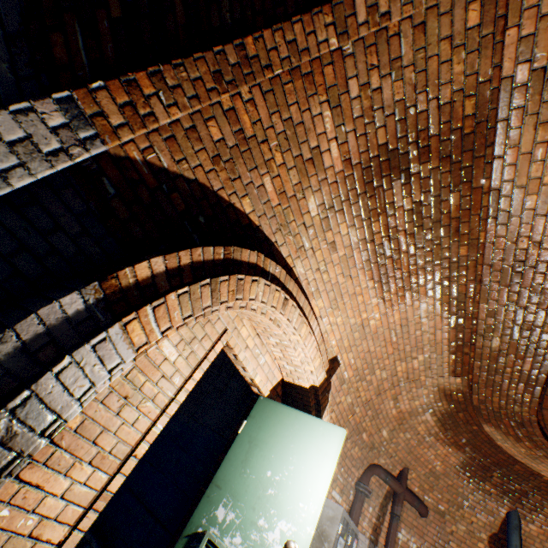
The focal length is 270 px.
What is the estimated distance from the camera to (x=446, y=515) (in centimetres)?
597

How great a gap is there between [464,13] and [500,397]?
513cm

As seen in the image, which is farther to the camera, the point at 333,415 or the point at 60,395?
the point at 333,415

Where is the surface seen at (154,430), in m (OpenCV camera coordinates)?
(-0.92, 1.21, 2.12)

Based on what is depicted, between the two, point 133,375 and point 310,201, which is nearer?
point 133,375

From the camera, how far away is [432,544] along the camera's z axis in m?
5.79

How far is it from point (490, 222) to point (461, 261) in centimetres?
63

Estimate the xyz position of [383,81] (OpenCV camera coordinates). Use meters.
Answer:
(0.94, -1.66, 2.37)

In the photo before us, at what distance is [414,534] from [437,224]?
264 inches

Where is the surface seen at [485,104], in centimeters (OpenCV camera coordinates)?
(182, -147, 237)

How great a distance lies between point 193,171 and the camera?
2035 mm

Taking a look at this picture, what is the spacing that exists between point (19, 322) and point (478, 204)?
148 inches

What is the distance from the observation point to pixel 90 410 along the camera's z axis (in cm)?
177

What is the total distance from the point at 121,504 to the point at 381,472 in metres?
4.75

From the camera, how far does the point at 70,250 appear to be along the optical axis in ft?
4.93

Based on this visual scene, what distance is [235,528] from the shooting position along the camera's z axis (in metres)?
2.38

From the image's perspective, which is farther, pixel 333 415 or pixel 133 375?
pixel 333 415

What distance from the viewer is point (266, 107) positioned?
2.24 meters

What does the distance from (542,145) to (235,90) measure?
8.35 feet

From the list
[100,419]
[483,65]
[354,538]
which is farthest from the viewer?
[354,538]

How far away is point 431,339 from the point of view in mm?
4266

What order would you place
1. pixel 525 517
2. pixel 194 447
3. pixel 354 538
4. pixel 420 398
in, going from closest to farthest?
pixel 194 447
pixel 354 538
pixel 420 398
pixel 525 517

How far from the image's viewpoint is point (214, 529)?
7.95ft
